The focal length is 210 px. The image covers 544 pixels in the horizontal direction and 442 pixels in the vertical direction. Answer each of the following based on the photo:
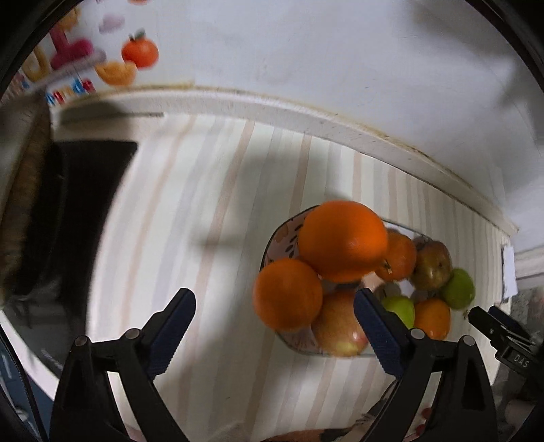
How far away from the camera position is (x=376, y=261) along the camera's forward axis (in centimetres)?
16.6

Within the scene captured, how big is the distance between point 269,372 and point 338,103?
0.332 meters

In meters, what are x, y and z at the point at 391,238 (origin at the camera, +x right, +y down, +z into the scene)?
(0.126, 0.009, 0.195)

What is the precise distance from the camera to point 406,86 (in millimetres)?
157

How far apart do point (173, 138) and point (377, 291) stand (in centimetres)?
33.2

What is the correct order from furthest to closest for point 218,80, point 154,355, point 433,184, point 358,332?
point 433,184, point 218,80, point 358,332, point 154,355

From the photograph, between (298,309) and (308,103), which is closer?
(298,309)

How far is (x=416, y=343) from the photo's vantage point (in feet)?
0.189

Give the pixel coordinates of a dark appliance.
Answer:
[78,204]

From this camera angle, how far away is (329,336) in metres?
0.158

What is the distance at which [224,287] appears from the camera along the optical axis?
211mm

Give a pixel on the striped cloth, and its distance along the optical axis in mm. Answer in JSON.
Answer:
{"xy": [190, 218], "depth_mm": 223}

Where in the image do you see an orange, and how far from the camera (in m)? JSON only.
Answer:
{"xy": [287, 294], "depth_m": 0.150}

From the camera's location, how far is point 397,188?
0.276 metres

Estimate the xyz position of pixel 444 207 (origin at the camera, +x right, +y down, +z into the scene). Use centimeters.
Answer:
(31.7, -4.2, 28.7)

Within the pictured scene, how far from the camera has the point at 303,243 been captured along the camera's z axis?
0.182m

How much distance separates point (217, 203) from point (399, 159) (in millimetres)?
274

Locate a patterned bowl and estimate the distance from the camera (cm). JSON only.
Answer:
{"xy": [284, 235], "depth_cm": 20.9}

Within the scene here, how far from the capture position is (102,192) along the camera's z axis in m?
0.209

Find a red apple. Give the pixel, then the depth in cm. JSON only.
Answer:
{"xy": [340, 326], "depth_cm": 15.4}

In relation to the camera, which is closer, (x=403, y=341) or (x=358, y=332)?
(x=403, y=341)

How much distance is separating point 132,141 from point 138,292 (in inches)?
8.23
